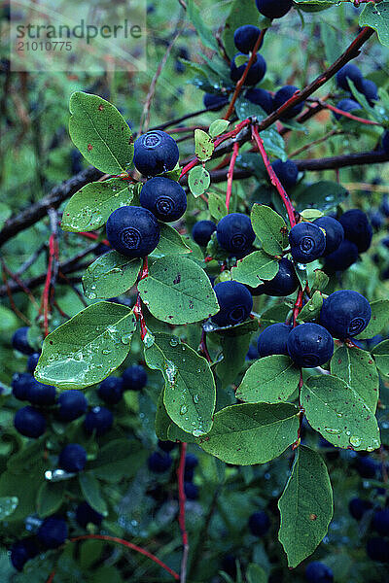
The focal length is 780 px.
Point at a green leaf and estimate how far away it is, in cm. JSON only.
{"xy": [305, 506], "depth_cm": 14.3}
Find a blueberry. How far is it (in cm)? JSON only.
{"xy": [133, 231], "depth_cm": 14.4}
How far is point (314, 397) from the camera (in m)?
0.145
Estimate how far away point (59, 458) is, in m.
0.206
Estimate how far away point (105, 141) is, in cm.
15.5
